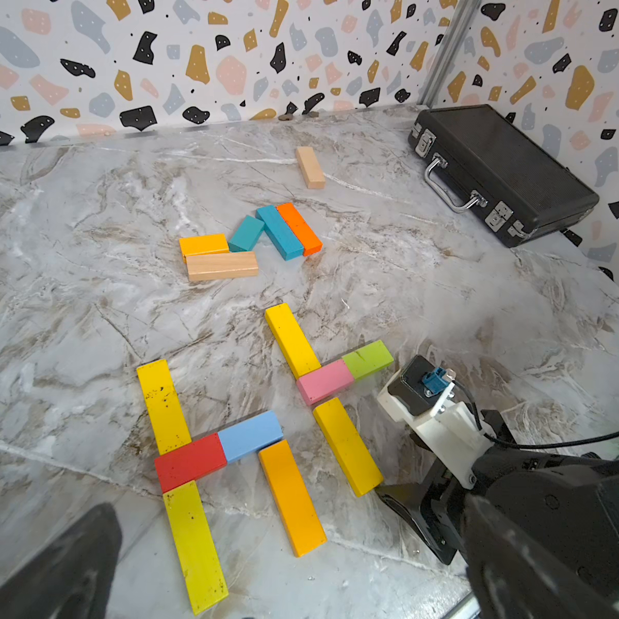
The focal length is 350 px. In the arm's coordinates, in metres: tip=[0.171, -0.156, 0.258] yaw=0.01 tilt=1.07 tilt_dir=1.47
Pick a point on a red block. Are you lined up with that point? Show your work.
Red block: at (197, 458)
Where the gripper would land if lowered straight down: (231, 555)
Error right in the picture ≈ -0.037 m
Error up in the picture ≈ 0.070 m
Picture right, in the arm's axes = (cos(yaw), sin(yaw)) = (cos(0.01), sin(0.01)) = (1.000, 0.010)
Picture up, in the arm's axes = (-sin(yaw), cos(yaw)) = (-0.010, 1.000)
Move = error right × picture right + error up × picture up = -0.037 × (1.000, 0.010) + 0.070 × (-0.010, 1.000) = (-0.038, 0.070) m
Goal = tip + move = (0.171, -0.156) + (-0.038, 0.070) = (0.133, -0.086) m
Length of the move = √((-0.038)² + 0.070²) = 0.080 m
Lined up (within 0.02 m)? 0.080 ≥ 0.02, so no
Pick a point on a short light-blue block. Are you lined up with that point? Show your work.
Short light-blue block: at (256, 433)
Where the gripper would land if lowered straight down: (231, 555)
Error right in the picture ≈ 0.015 m
Error up in the picture ≈ 0.095 m
Picture right, in the arm's axes = (cos(yaw), sin(yaw)) = (cos(0.01), sin(0.01)) = (1.000, 0.010)
Picture up, in the arm's axes = (-sin(yaw), cos(yaw)) = (-0.010, 1.000)
Move = error right × picture right + error up × picture up = 0.015 × (1.000, 0.010) + 0.095 × (-0.010, 1.000) = (0.014, 0.095) m
Goal = tip + move = (0.171, -0.156) + (0.014, 0.095) = (0.185, -0.061) m
Length of the move = √(0.014² + 0.095²) = 0.096 m
Lined up (within 0.02 m)? 0.096 ≥ 0.02, so no
